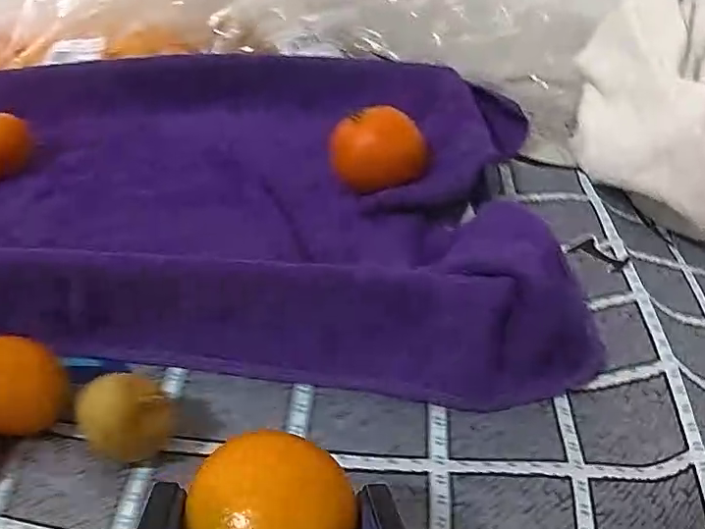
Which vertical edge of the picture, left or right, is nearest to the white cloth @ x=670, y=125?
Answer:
right
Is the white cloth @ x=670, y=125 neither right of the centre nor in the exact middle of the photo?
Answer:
no
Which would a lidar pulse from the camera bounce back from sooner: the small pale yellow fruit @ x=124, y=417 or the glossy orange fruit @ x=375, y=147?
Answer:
the small pale yellow fruit
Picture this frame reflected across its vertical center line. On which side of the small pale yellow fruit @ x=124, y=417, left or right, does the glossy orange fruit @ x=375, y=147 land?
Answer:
left
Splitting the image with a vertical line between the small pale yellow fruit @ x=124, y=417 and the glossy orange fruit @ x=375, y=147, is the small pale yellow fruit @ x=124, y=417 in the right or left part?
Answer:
left
